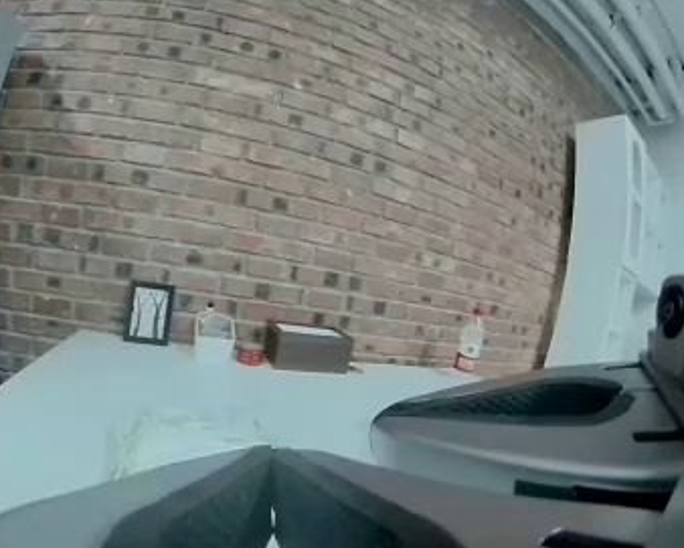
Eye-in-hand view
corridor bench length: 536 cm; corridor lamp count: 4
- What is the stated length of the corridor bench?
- 536 cm
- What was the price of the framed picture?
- The photo cannot tell.
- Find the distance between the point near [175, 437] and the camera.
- 23.9 cm.
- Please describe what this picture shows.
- A wrist-level view past dark gripper parts shows a white table against a brick wall, holding a framed picture of bare trees, a white container, a small red item, a brown box and a bottle with a red cap, with white shelving to the right.
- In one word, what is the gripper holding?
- Nothing
